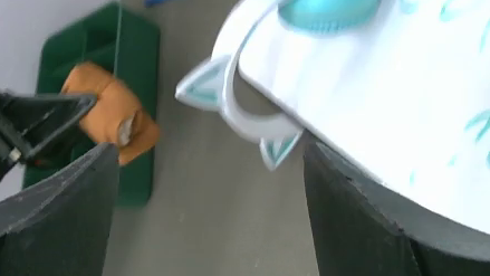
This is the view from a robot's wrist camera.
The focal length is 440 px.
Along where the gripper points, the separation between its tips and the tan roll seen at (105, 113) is 0.191 m.
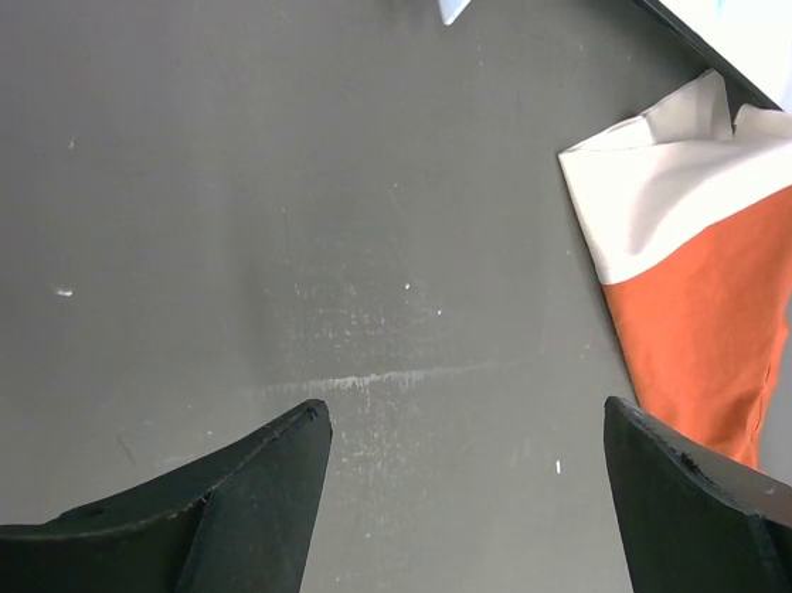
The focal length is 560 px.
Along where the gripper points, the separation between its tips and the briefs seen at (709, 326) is 0.160 m.
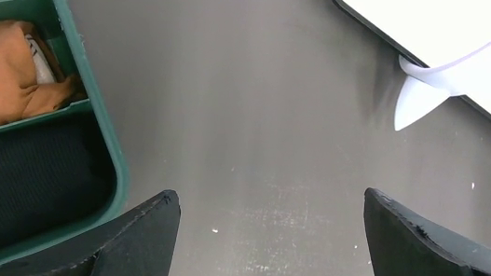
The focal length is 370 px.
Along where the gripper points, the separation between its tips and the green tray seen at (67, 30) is 0.072 m.
